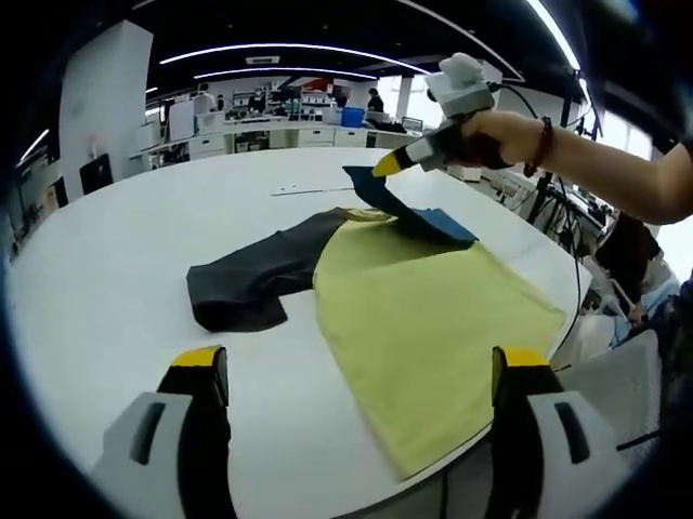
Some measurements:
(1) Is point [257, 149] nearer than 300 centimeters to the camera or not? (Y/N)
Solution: N
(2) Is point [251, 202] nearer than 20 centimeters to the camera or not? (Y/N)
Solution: N
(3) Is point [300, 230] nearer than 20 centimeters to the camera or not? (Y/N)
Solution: N
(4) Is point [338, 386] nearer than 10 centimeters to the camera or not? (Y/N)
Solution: N
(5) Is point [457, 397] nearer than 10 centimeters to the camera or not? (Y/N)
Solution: N
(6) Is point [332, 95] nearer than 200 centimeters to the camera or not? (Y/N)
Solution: N
